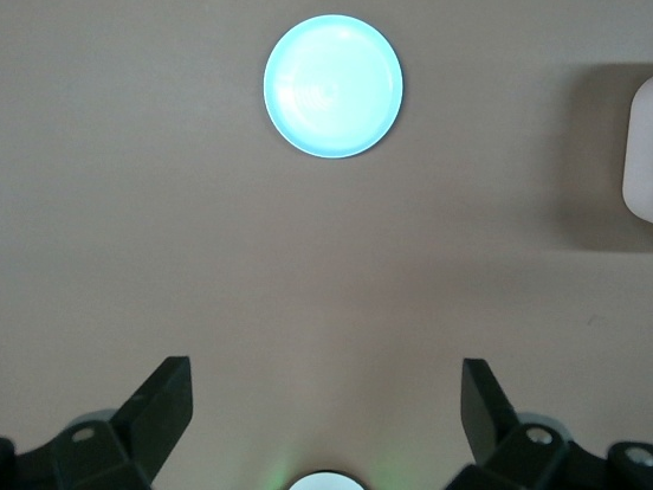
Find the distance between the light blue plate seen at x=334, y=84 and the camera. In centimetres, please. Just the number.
61.9
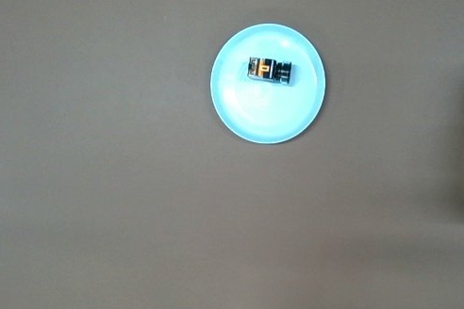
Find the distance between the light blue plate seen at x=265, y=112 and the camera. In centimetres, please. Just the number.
60.7
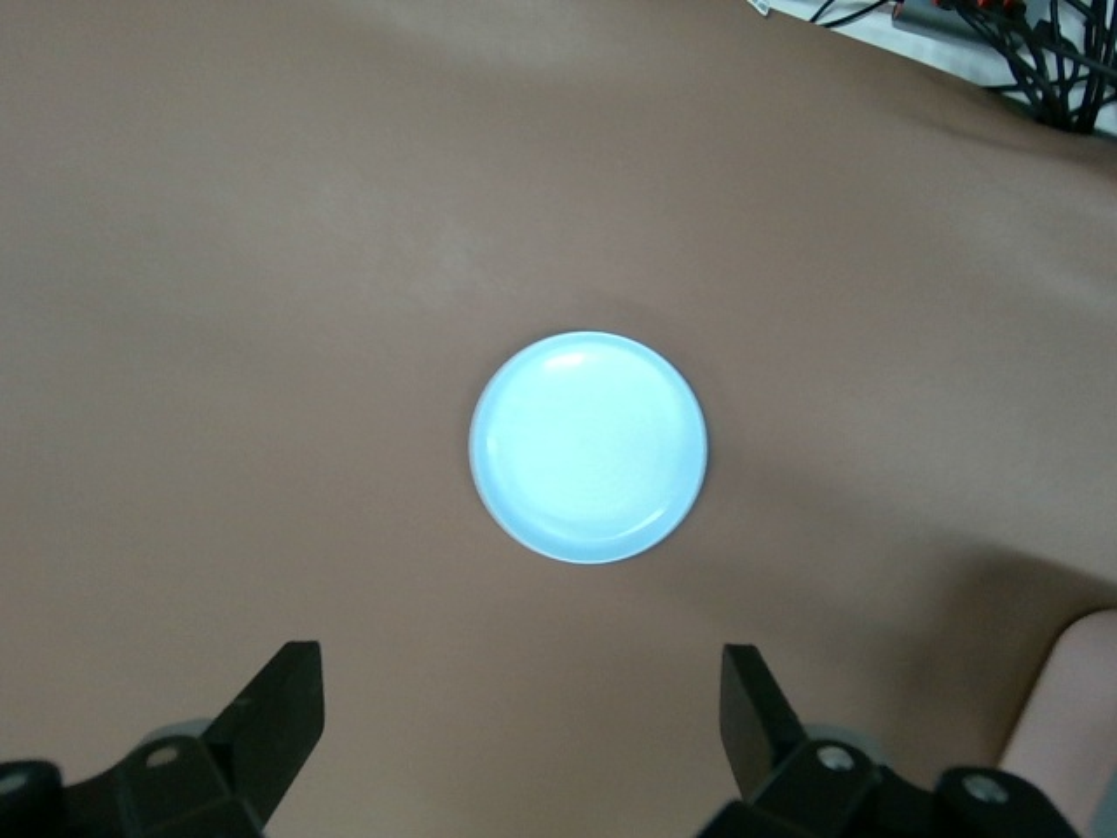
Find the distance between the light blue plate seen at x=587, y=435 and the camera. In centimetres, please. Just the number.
54.9
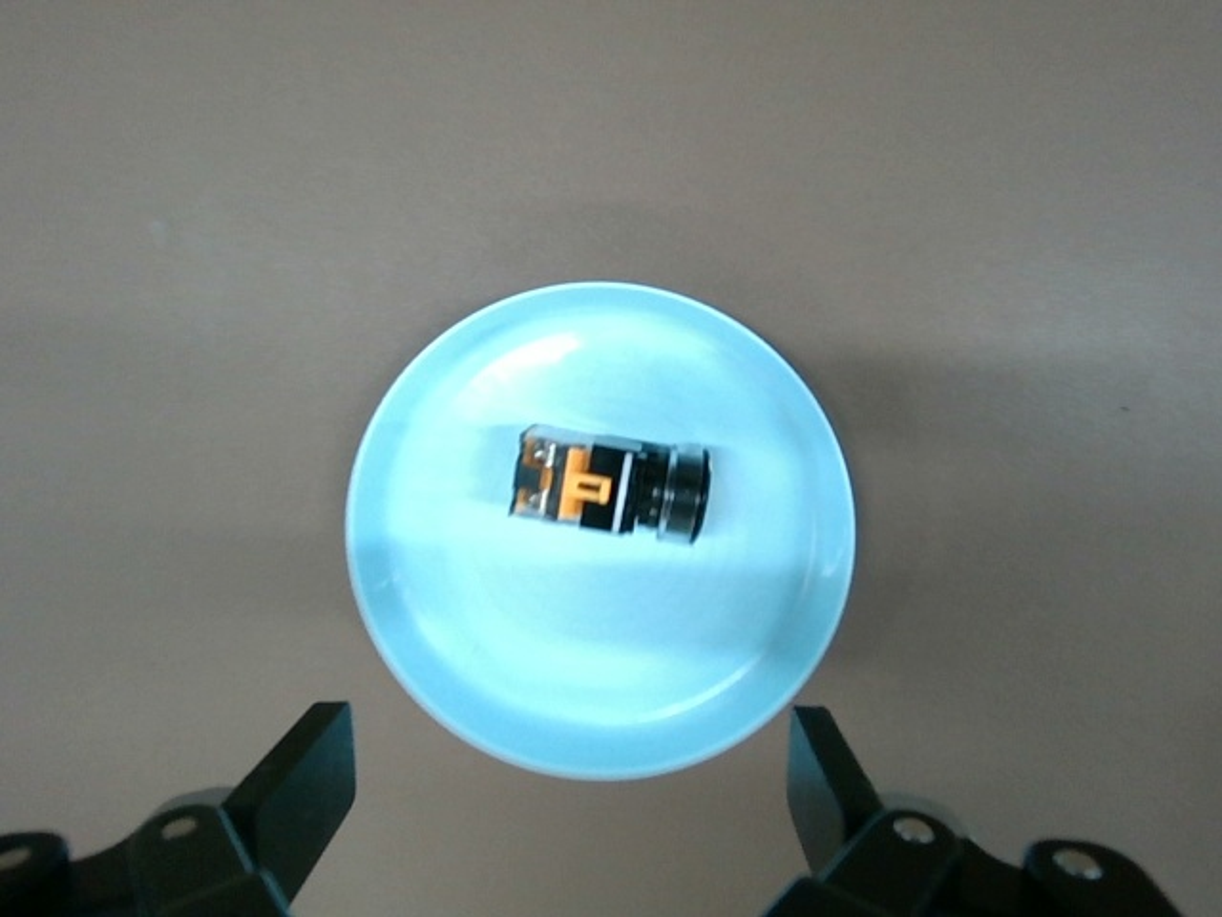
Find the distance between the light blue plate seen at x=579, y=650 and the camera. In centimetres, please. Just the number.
29.1
